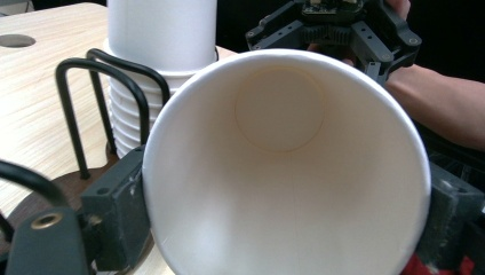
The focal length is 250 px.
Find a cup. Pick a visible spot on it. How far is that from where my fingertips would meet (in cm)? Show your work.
Where the fingertips would meet: at (263, 154), depth ~ 11.4 cm
Cup: at (286, 172), depth ~ 13.2 cm
Forward = object depth - fingertip depth = 13.2 - 11.4 = 1.8 cm
Right of the fingertips ~ 1.4 cm
Down from the fingertips ~ 1.1 cm
Distance = sqrt(forward**2 + right**2 + down**2) = sqrt(1.8**2 + 1.4**2 + 1.1**2) = 2.5 cm
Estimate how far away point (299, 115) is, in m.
0.138
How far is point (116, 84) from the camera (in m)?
0.195
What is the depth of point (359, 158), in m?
0.091
